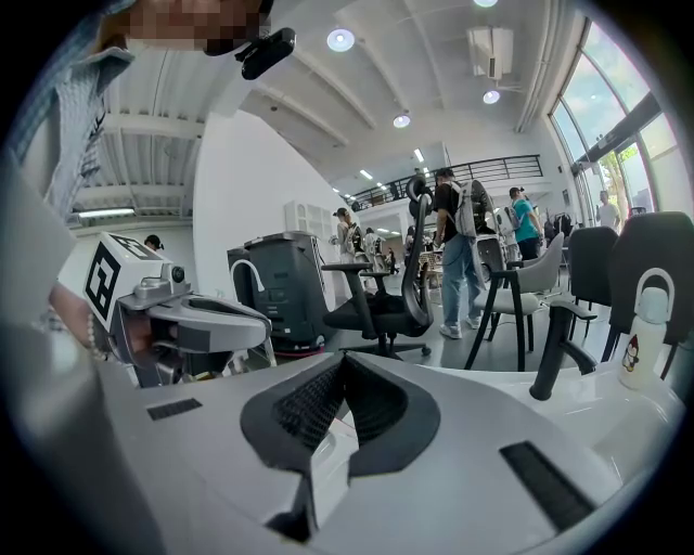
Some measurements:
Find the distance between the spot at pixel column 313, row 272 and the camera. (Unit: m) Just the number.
1.39
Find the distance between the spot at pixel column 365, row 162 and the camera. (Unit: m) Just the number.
5.11
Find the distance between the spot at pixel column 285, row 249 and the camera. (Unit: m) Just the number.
1.20
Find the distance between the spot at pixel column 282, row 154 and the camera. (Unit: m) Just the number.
2.50
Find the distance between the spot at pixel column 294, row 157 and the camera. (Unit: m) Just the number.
2.75
